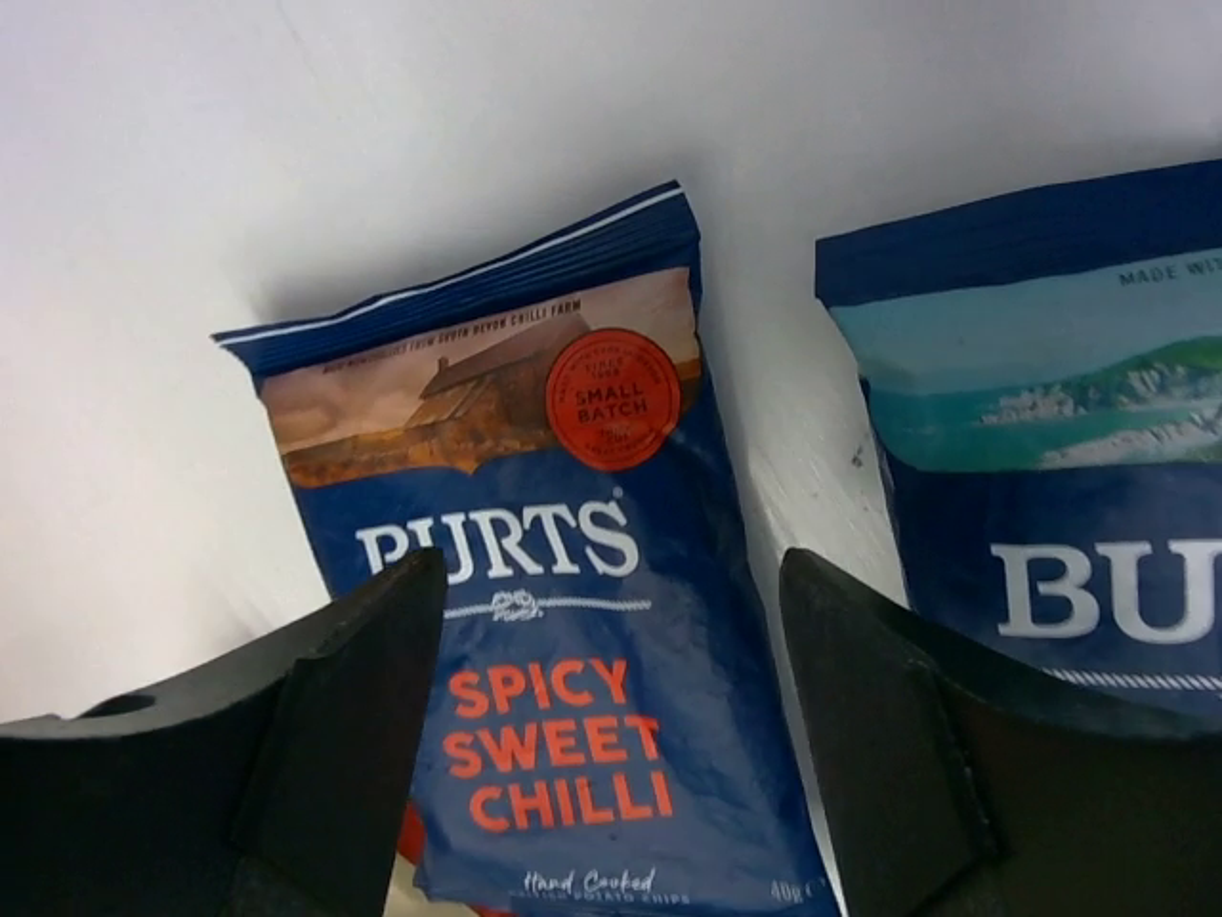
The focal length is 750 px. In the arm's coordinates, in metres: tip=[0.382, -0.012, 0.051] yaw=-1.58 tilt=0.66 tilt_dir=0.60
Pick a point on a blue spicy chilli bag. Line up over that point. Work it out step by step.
Blue spicy chilli bag: at (510, 415)
Going straight down, the gripper lands at: (647, 525)
Gap right in the image ≈ -0.034 m
Gap up in the image ≈ 0.022 m
Image right, in the arm's axes = (cos(yaw), sin(yaw)) = (cos(-1.58), sin(-1.58)) = (-0.009, -1.000)
Image up, in the arm's axes = (-sin(yaw), cos(yaw)) = (1.000, -0.009)
Move = gap right * image right + gap up * image up = -0.034 * (-0.009, -1.000) + 0.022 * (1.000, -0.009) = (0.022, 0.034) m
Goal = tip + move = (0.382, -0.012) + (0.022, 0.034) = (0.404, 0.022) m
Length of the move = sqrt(0.022^2 + 0.034^2) = 0.040 m
Already lined up (within 0.02 m)? 0.040 >= 0.02, so no
